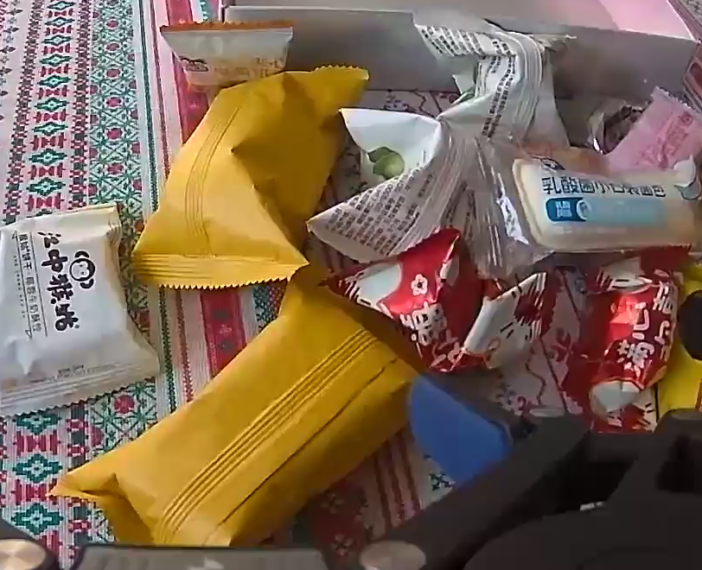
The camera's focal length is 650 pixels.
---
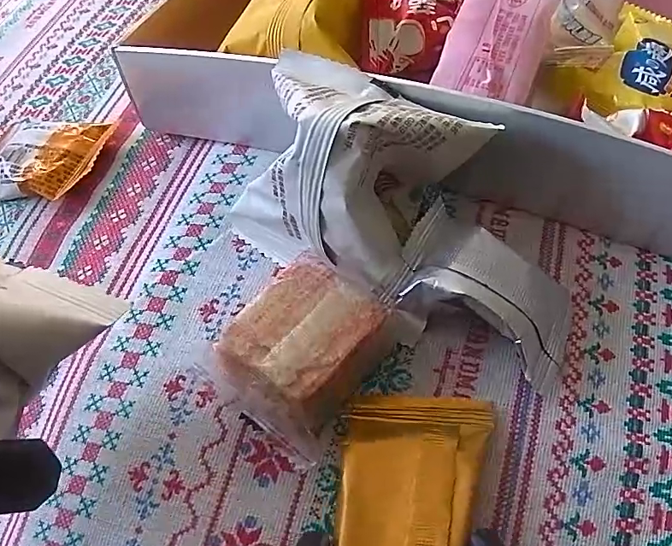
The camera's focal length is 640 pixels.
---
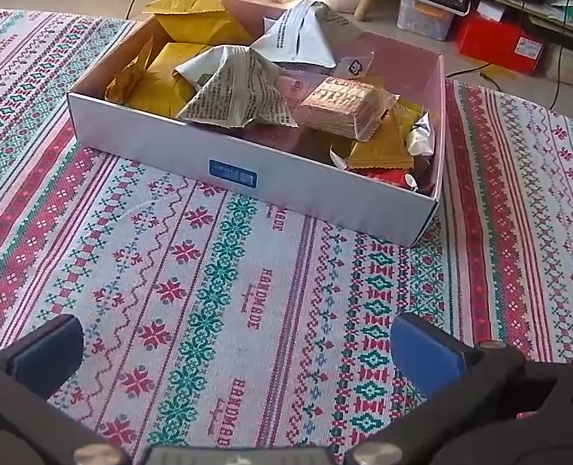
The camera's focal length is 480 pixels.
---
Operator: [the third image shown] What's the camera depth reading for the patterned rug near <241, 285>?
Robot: Approximately 27.1 centimetres
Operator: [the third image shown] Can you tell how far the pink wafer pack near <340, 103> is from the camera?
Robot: Approximately 28.8 centimetres
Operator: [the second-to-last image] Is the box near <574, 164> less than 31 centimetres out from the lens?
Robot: Yep
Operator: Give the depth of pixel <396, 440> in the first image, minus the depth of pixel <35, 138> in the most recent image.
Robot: -11.5 centimetres
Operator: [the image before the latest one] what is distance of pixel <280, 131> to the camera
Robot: Approximately 24.2 centimetres
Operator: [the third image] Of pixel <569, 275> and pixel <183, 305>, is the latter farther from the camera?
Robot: Nope
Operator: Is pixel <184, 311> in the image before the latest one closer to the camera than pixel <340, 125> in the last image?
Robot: Yep
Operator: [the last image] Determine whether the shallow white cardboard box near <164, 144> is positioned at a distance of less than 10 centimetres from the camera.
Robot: Nope
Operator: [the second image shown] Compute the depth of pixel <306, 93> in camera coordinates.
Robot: Approximately 18.9 centimetres
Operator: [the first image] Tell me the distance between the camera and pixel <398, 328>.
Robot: Approximately 22.1 centimetres
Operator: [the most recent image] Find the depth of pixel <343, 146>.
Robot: Approximately 30.0 centimetres
